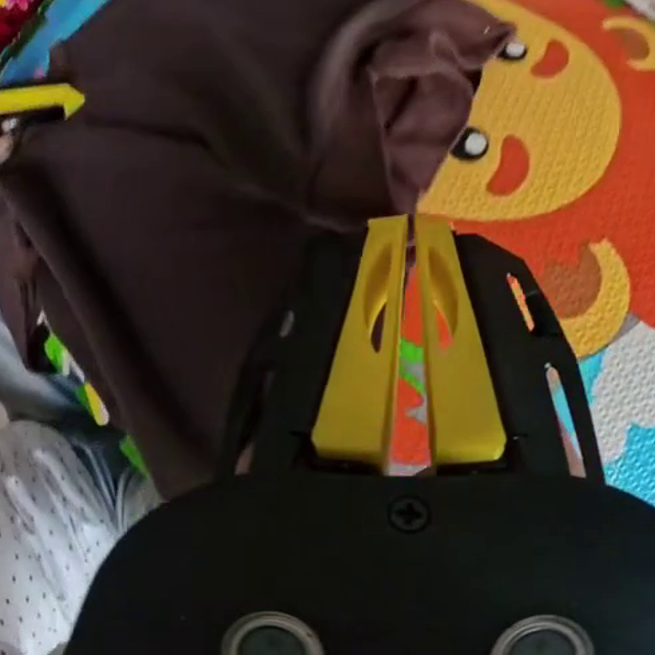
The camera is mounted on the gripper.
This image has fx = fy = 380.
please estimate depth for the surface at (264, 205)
31.1 cm, roughly.

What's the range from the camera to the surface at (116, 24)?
Maybe 41.8 cm.

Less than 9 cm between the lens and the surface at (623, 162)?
no

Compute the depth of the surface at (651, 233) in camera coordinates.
Estimated at 20.6 cm.

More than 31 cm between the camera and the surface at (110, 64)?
yes

